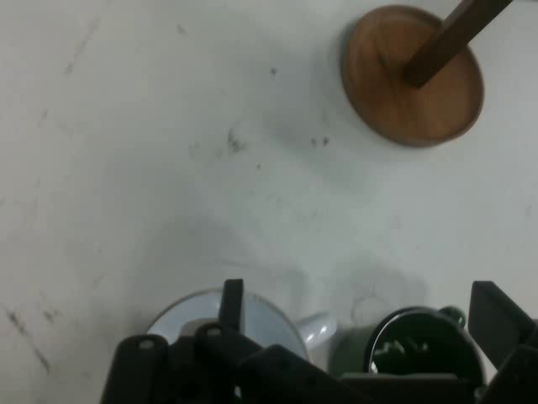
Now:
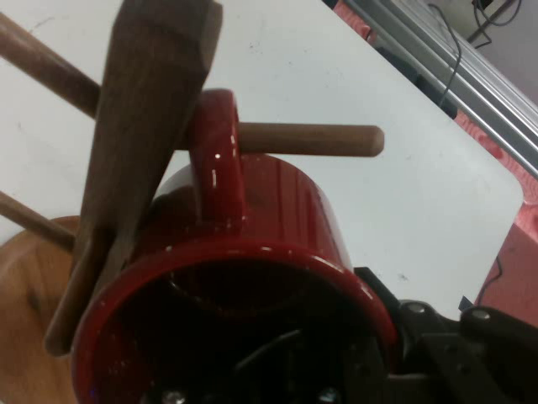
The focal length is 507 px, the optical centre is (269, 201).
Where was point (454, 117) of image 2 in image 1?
out of view
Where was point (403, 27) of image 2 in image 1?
out of view
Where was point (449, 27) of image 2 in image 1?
out of view
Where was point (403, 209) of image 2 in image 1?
out of view
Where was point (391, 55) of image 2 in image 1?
out of view
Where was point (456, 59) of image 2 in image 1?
out of view
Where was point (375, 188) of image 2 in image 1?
out of view
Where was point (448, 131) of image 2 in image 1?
out of view
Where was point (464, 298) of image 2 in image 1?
out of view
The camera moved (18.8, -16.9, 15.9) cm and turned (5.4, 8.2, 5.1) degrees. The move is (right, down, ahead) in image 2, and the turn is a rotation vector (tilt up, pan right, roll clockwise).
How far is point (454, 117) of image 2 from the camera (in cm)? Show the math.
In image 1: out of view, so can't triangulate
Depth ≈ 92.4 cm
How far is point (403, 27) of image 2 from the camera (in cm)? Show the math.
In image 1: out of view, so can't triangulate
Depth ≈ 79.4 cm
